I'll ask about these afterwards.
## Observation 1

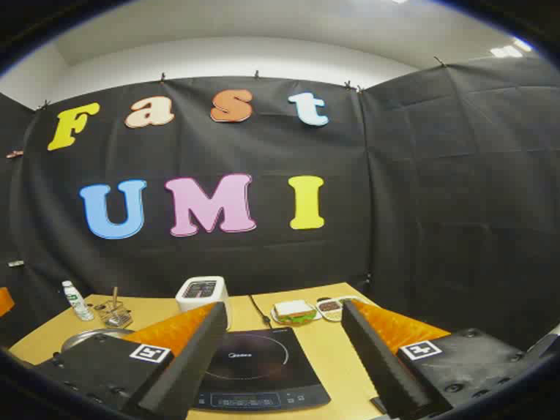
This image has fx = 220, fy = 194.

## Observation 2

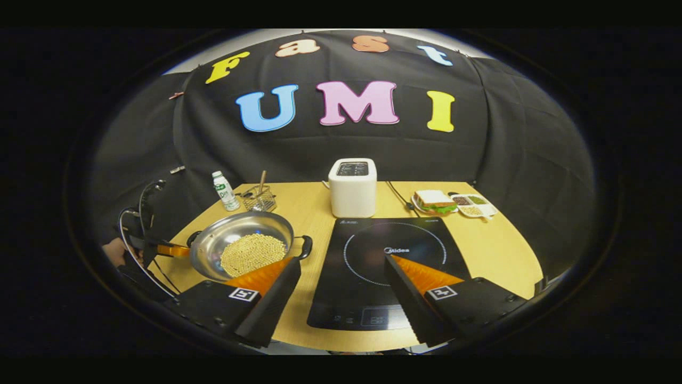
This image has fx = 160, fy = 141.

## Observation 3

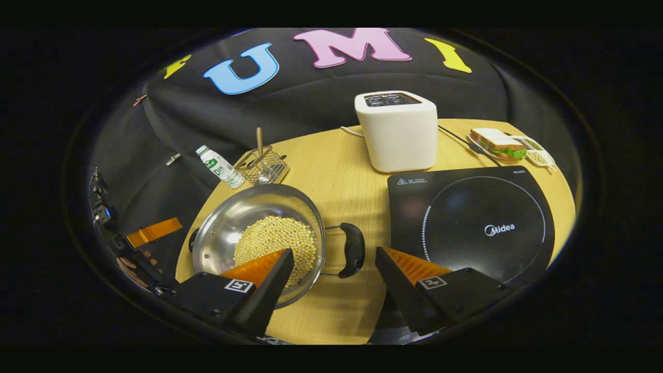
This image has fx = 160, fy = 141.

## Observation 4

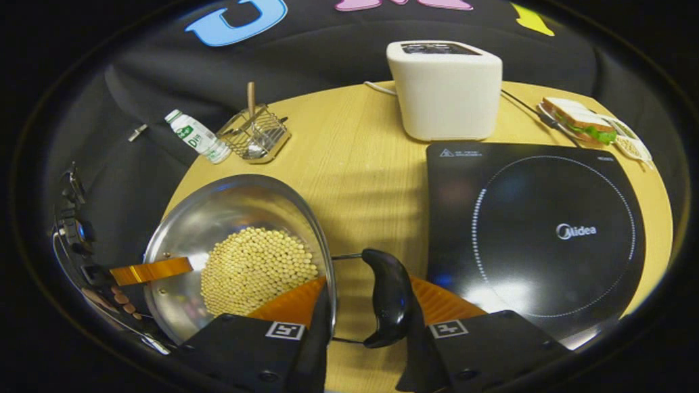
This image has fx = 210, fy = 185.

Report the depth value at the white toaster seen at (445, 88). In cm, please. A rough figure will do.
The depth is 17 cm.

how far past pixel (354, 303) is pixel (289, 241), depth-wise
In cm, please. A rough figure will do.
Approximately 3 cm.

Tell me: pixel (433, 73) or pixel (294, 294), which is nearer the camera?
Pixel (294, 294), it seems.

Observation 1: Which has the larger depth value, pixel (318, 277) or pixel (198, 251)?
It's pixel (318, 277).

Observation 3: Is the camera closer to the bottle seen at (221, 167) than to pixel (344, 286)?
Nope.

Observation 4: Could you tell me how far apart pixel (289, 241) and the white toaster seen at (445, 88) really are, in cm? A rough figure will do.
Approximately 24 cm.

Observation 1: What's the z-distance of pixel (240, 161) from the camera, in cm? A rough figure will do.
89 cm.

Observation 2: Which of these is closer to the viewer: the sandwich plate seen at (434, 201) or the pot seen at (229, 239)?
That would be the pot.

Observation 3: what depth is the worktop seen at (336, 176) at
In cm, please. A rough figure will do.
Its depth is about 32 cm.

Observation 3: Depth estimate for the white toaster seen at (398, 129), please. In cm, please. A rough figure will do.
19 cm.

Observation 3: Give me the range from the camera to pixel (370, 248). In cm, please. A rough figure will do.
Somewhere near 20 cm.

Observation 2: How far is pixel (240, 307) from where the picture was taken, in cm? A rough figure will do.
It's roughly 5 cm from the lens.

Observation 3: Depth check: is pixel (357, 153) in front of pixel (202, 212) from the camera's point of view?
Yep.

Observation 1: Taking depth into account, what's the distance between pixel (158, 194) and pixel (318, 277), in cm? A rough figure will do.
About 83 cm, straight-line.

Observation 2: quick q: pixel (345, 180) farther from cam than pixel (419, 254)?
Yep.

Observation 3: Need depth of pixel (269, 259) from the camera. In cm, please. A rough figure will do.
Approximately 12 cm.

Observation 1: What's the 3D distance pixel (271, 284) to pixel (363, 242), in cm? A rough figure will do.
Close to 51 cm.

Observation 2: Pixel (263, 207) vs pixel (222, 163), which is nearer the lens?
That would be pixel (263, 207).

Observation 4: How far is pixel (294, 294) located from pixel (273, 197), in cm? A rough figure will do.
The distance is about 10 cm.

